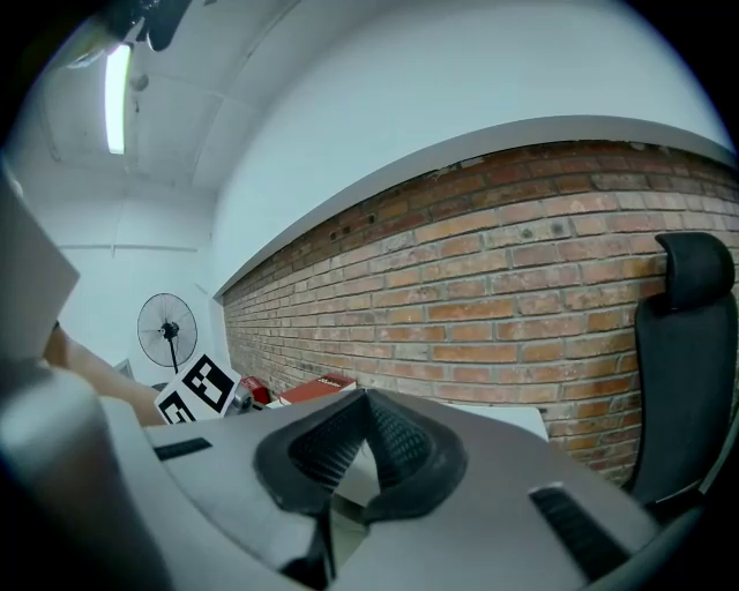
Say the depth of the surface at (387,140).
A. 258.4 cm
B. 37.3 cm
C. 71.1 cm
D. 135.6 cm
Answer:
B.
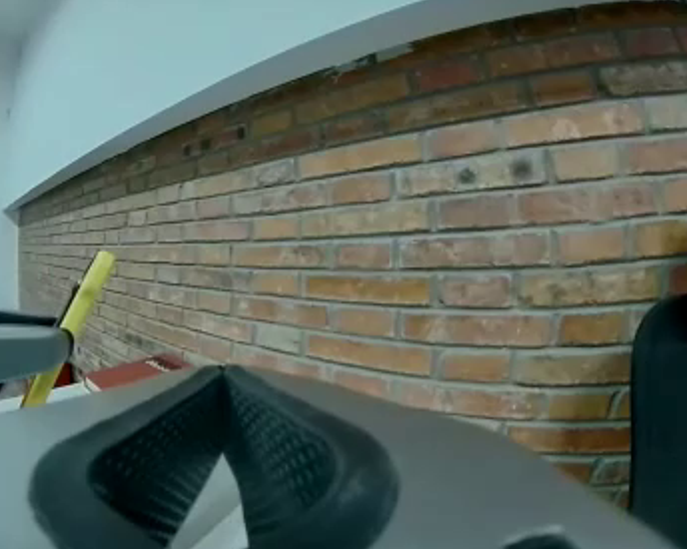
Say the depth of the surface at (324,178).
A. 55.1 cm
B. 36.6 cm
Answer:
A.
